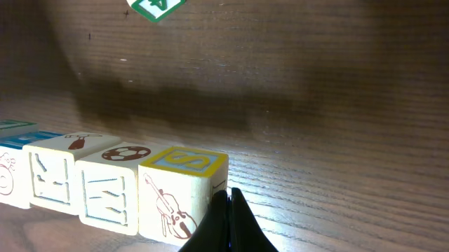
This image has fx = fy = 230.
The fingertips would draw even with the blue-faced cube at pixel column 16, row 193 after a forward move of 1.8 centimetres.
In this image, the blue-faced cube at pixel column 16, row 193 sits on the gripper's left.
